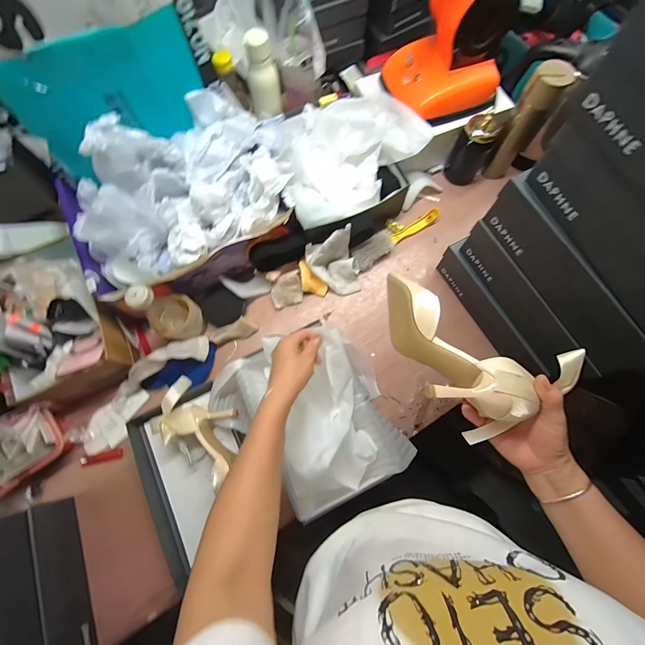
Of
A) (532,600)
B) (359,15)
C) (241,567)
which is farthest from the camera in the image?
(359,15)

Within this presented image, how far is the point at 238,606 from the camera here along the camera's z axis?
282 mm

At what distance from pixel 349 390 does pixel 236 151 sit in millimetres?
508

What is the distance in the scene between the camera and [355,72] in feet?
2.63

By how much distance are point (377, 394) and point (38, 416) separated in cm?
64.0

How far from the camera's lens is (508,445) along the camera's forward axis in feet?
1.24

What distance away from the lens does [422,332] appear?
0.39 meters

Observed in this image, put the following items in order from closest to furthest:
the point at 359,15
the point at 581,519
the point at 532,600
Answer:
the point at 532,600
the point at 581,519
the point at 359,15

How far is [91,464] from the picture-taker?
61.9 cm

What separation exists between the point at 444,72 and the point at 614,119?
17.86 inches

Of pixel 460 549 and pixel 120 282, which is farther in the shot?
pixel 120 282

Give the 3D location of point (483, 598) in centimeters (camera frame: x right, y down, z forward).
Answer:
(11.8, 20.3, 22.9)

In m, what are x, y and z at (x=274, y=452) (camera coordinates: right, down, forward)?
(-0.059, 0.159, 0.379)

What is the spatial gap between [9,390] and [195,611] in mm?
545

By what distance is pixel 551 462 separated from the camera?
0.35 metres

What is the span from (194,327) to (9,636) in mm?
493

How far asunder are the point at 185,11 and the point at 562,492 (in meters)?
0.85

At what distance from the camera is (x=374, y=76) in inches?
28.23

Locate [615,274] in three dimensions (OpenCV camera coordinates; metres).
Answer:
(0.343, -0.057, 0.365)

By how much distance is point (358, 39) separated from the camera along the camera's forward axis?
778mm

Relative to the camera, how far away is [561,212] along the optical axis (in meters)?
0.40

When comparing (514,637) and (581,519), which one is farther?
(581,519)

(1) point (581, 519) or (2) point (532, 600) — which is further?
(1) point (581, 519)
